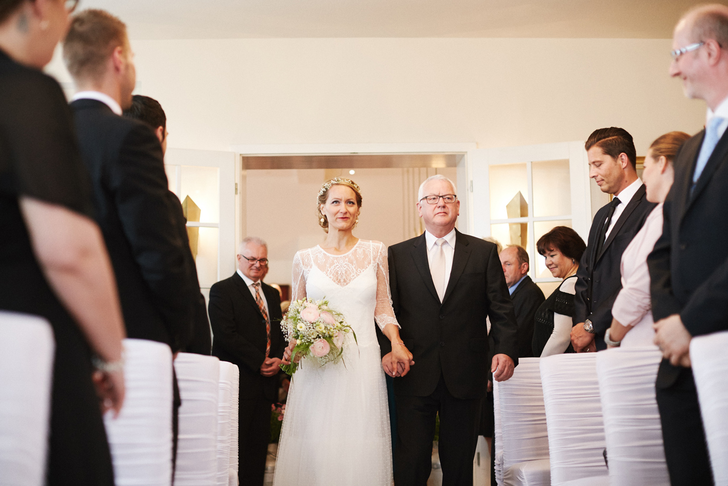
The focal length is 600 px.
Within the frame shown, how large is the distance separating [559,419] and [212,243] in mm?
3862

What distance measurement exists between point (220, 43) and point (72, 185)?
5.03 m

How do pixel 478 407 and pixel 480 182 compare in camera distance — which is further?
pixel 480 182

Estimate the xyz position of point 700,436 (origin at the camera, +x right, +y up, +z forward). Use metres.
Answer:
(0.95, -0.55, 1.69)

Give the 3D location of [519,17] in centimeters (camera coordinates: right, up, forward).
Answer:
(139, 202, 533)

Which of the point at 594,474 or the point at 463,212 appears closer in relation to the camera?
the point at 594,474

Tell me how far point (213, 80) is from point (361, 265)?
2.99 meters

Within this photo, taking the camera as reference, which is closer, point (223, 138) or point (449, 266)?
point (449, 266)

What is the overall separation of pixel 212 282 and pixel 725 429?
4.59 meters

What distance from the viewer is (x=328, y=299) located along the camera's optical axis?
11.4 ft

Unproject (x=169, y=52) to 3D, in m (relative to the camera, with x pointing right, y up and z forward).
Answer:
(-1.82, 1.79, 5.59)

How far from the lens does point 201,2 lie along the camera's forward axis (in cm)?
500

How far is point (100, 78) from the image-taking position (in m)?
1.60

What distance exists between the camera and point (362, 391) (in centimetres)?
328

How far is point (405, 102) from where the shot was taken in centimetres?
564

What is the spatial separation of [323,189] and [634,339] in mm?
2095

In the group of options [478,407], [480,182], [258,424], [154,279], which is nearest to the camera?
[154,279]

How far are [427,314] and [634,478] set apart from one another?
5.24 feet

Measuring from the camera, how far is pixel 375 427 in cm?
321

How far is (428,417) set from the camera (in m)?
3.19

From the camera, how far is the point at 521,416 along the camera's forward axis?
9.89 ft

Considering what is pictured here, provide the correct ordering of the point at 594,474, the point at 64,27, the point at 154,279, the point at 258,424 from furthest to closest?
the point at 258,424 > the point at 594,474 > the point at 154,279 > the point at 64,27

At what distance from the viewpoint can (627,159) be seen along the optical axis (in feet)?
10.8
